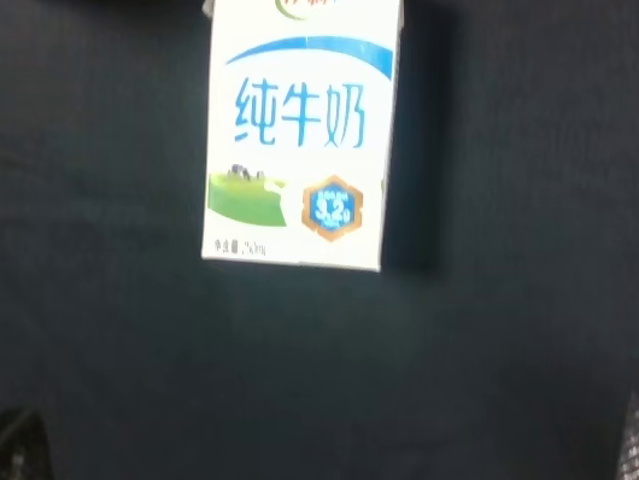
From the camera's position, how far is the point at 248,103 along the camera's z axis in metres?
0.255

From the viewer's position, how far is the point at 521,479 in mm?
297

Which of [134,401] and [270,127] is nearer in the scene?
[270,127]

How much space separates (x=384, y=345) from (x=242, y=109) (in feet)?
0.367

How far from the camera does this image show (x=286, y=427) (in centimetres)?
30.1

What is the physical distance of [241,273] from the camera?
11.78 inches

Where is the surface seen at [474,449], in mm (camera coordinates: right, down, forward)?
(63, 85, 297)

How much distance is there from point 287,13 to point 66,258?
5.40 inches

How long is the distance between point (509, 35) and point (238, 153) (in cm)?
11.8

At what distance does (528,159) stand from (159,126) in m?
0.149

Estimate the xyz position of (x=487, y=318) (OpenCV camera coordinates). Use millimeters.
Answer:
(67, 32, 294)

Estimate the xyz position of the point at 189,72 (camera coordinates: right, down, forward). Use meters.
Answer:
(-0.053, -0.068, 0.296)

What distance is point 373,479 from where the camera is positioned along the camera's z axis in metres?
0.300

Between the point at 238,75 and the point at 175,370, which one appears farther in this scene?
the point at 175,370

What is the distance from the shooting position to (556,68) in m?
0.287

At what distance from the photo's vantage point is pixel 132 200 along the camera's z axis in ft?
0.985

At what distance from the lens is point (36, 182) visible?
0.302m

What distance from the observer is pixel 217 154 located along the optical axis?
0.841 ft

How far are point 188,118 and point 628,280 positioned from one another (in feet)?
0.611
